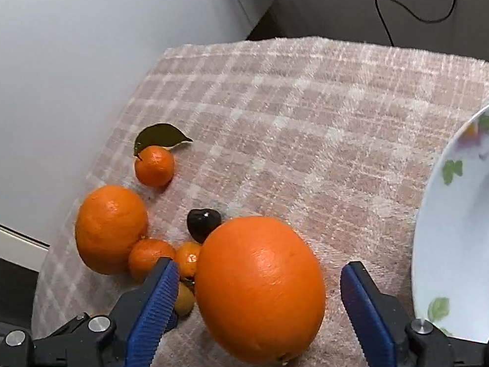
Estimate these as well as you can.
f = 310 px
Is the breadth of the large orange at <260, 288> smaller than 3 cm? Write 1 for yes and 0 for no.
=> 0
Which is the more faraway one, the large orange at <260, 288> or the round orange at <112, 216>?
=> the round orange
